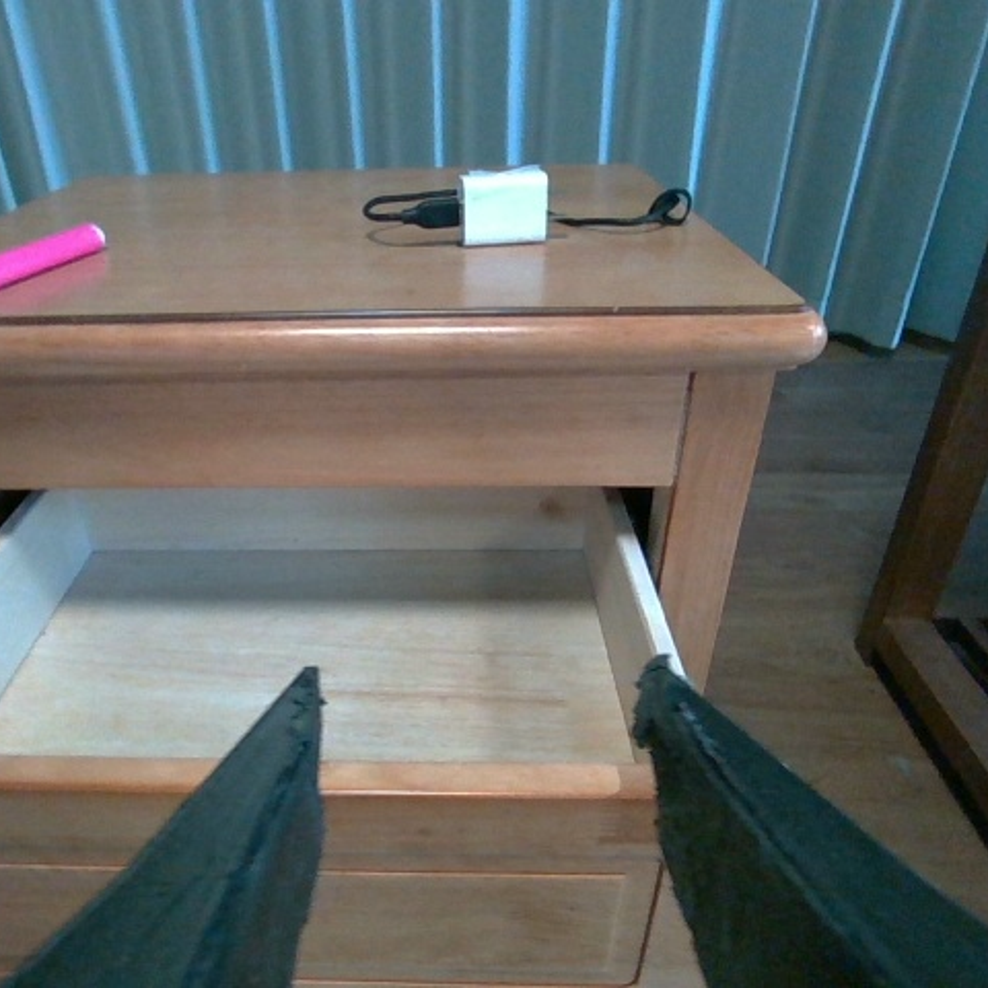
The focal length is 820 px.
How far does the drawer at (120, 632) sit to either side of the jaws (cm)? left by 17.8 cm
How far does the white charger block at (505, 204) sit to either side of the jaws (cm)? right by 4.6 cm
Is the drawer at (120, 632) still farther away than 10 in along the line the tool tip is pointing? yes
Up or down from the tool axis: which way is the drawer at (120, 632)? down
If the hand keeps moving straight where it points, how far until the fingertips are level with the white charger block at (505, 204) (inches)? approximately 15.3 in
